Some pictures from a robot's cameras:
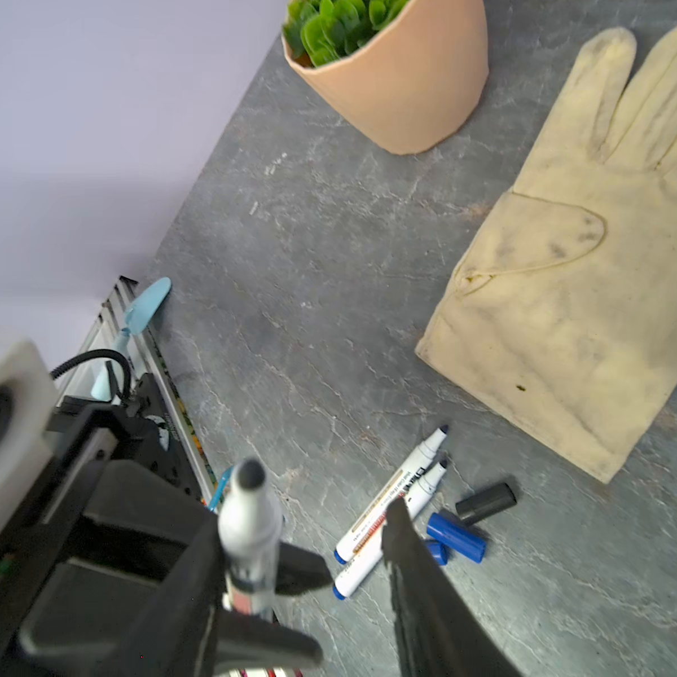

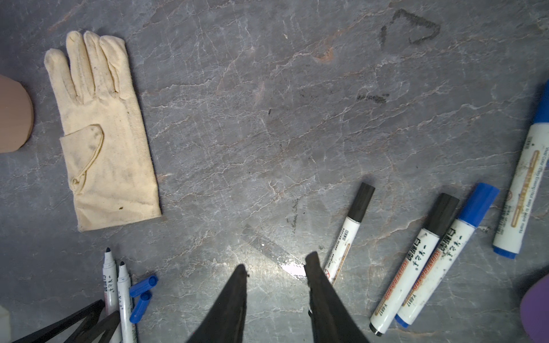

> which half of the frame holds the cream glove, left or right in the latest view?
Left.
